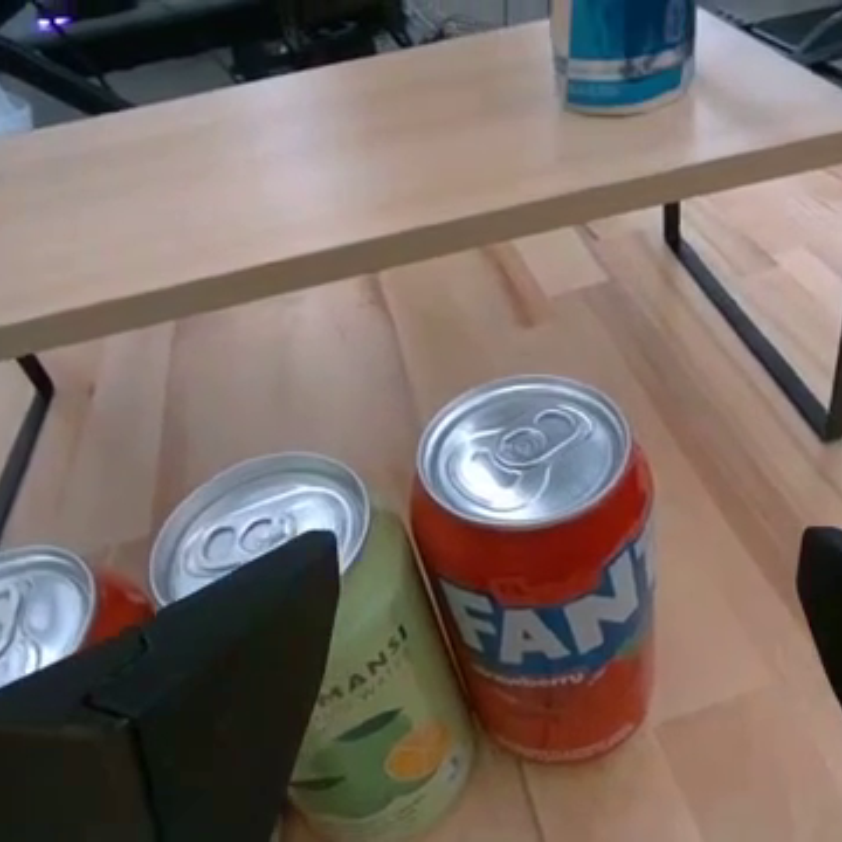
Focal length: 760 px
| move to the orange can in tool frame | left by 0cm, then down by 4cm, then forward by 6cm |
